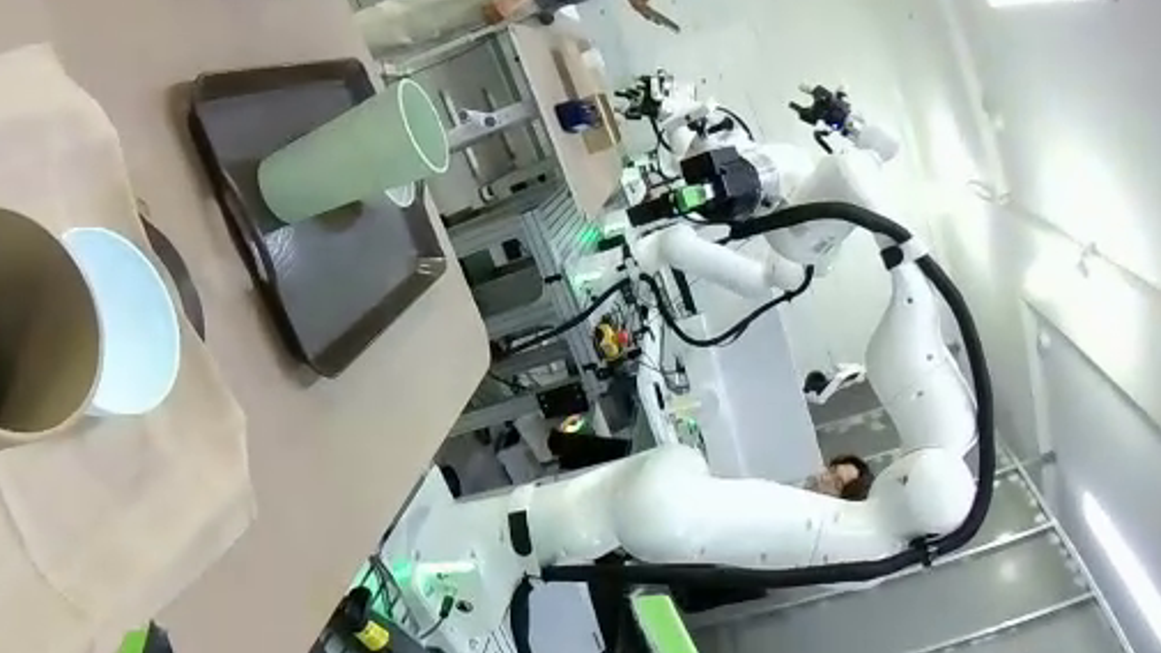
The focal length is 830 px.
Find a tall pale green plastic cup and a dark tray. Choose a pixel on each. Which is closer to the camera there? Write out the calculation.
Tall pale green plastic cup: pixel (385, 143), depth ≈ 67.3 cm
Dark tray: pixel (339, 274), depth ≈ 82.5 cm
Depths: 67.3 < 82.5
Answer: tall pale green plastic cup
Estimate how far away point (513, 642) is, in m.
1.298
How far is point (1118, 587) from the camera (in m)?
2.465
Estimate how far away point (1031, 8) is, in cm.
239.1
